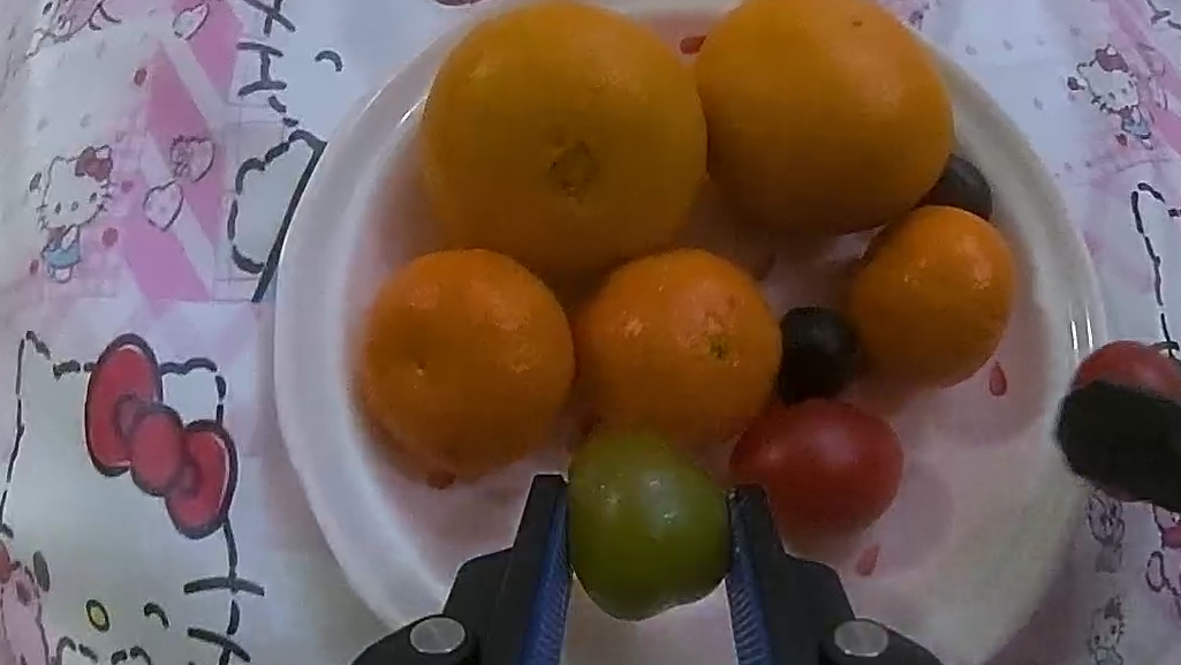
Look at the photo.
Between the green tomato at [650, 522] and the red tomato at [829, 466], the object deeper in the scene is the red tomato.
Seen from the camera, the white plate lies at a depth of 15 cm.
